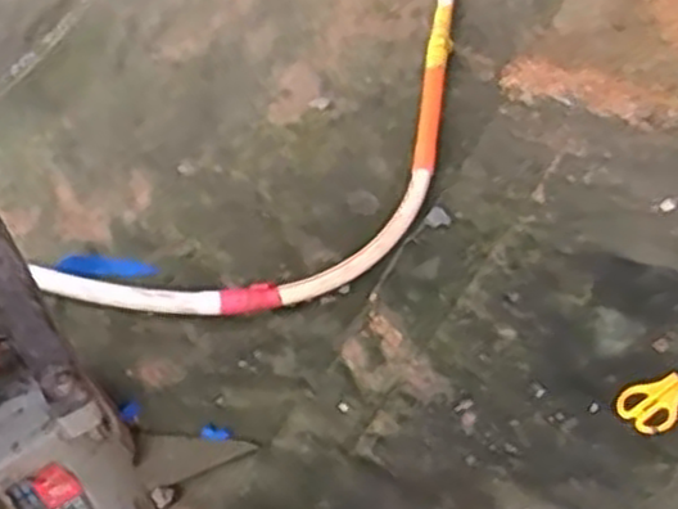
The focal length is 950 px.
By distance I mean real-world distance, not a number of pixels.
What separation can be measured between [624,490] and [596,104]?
43.9 cm

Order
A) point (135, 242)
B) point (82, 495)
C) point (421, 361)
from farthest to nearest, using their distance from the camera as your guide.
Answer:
1. point (135, 242)
2. point (421, 361)
3. point (82, 495)

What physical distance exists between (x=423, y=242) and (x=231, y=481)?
0.311 meters

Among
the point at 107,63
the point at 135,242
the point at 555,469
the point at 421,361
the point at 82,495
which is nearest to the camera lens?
the point at 82,495

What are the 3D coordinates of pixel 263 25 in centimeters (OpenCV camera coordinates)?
(-9.0, -27.5, 113.0)

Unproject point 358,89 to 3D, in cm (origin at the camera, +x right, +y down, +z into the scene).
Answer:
(2.3, -18.7, 106.9)

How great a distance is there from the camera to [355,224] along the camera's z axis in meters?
0.979

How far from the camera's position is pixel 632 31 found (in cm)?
105.3

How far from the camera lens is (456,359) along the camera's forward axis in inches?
34.77

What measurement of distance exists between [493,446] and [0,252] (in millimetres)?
552

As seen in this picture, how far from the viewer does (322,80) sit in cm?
108.6

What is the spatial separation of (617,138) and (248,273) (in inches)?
16.23

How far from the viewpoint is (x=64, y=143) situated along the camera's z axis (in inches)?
41.59

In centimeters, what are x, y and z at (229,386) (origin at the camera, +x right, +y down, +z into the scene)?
(-10.1, 12.1, 87.5)

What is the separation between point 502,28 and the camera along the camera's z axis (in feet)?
3.630

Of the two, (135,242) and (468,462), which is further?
(135,242)

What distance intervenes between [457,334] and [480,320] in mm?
28

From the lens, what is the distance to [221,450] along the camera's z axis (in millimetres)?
836

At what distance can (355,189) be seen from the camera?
3.286 ft

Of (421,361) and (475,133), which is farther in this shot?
(475,133)

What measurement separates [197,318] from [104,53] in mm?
395

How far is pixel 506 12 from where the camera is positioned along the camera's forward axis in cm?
111.7

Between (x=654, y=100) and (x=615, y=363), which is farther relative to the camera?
(x=654, y=100)
